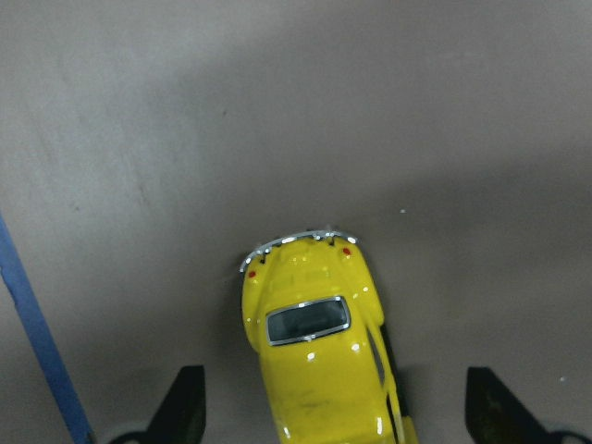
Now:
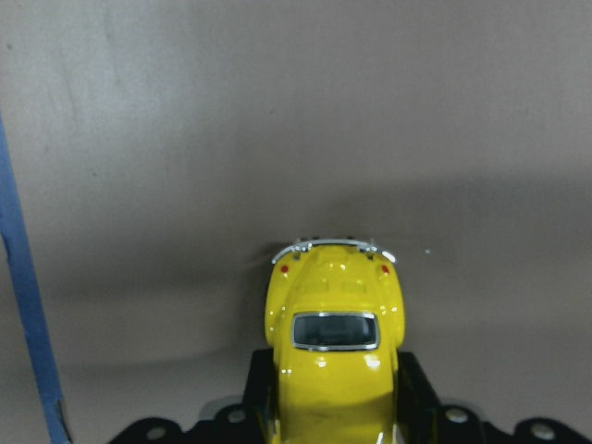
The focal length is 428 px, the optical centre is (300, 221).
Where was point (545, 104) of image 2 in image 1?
[478, 43]
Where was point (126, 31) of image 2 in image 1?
[79, 71]
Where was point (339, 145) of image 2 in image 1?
[293, 129]
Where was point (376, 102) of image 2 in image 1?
[318, 80]
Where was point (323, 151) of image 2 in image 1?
[280, 137]
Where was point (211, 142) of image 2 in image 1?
[176, 154]
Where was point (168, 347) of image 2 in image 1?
[179, 359]
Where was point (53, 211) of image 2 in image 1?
[47, 251]
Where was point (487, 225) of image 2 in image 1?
[454, 172]
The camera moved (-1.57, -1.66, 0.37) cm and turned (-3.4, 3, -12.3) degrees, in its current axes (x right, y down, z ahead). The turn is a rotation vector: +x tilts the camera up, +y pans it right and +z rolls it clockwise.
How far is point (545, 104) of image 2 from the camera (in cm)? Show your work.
Match in image 1: (478, 43)
Lens distortion: small
Corrected for the turn = (478, 43) rotated by (3.4, -3, 12.3) degrees = (493, 57)
Disparity in x = 493 − 545 = -52 px
Pixels from centre = 493 − 300 = 193 px
Depth = (focal length × move right − pixels from centre × move ahead) ÷ disparity = (428 × (-1.57) − 193 × 0.37) ÷ (-52) = (-671.96 − 71.41) ÷ (-52) = -743.37 ÷ (-52) = 14.3 cm
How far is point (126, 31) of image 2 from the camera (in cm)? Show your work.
Match in image 1: (79, 71)
Lens distortion: small
Corrected for the turn = (79, 71) rotated by (3.4, -3, 12.3) degrees = (86, -12)
Disparity in y = -12 − 31 = -43 px
Pixels from centre = -12 − 221 = -233 px
Depth = (focal length × move down − pixels from centre × move ahead) ÷ disparity = (428 × (-1.66) − (-233) × 0.37) ÷ (-43) = (-710.48 − (-86.21)) ÷ (-43) = -624.27 ÷ (-43) = 14.5 cm
